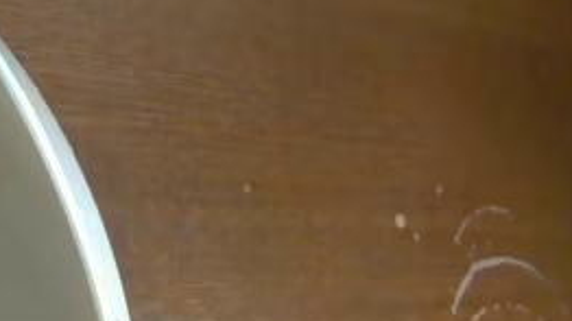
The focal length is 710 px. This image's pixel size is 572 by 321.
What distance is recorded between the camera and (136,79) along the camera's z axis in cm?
33.9

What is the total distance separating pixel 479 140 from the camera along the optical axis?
1.681ft

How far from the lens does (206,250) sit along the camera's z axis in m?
0.346

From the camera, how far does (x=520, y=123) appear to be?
0.550m

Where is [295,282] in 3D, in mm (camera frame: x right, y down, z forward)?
(3, 64, 379)

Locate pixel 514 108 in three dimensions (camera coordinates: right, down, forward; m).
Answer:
(0.156, -0.036, 0.548)

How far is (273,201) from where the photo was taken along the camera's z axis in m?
0.381

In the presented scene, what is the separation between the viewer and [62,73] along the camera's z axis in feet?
1.025

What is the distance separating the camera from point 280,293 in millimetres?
370

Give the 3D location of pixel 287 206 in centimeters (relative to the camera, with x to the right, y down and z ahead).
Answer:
(-0.1, 2.5, 38.7)

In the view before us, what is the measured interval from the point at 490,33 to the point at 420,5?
7.4 cm

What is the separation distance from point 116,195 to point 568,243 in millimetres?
363

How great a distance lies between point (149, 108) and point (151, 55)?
0.028m

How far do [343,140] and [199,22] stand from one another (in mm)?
111

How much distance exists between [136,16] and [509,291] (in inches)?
12.06

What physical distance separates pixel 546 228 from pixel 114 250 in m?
0.342

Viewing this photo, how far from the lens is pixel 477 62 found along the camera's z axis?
20.90 inches

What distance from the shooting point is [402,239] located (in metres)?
0.441
